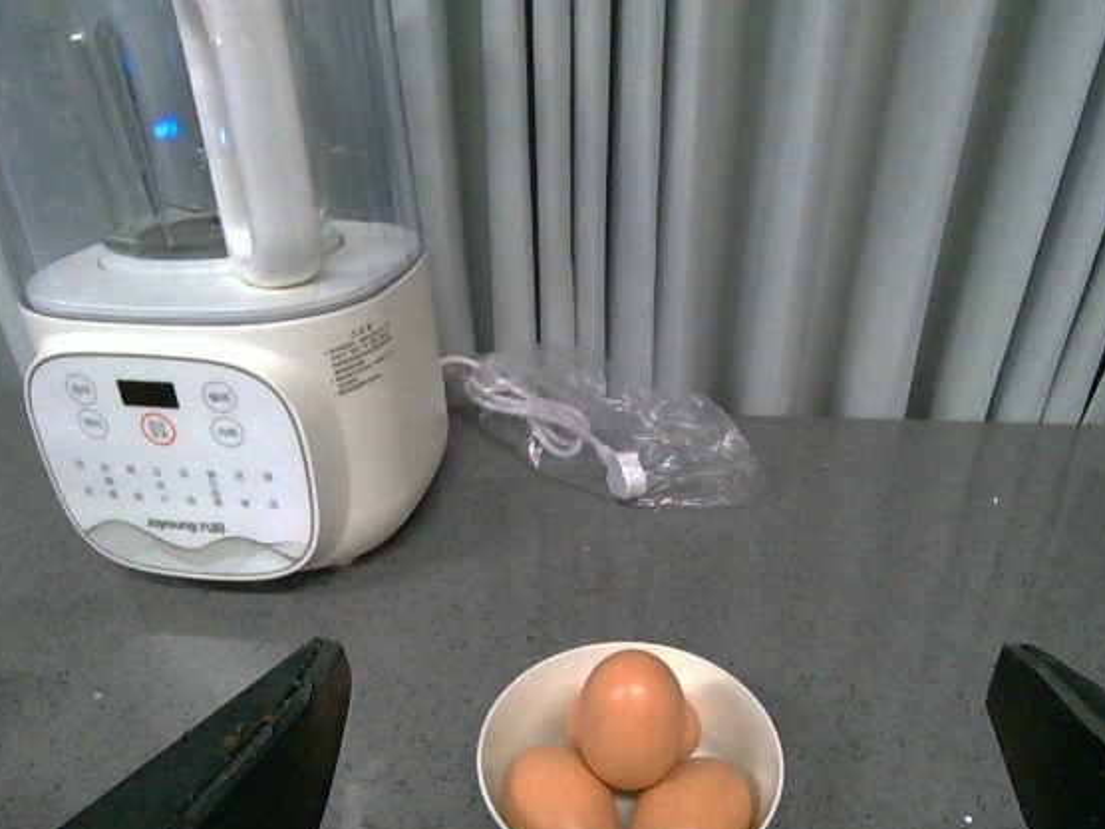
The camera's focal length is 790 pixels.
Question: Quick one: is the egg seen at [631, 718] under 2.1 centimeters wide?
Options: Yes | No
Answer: No

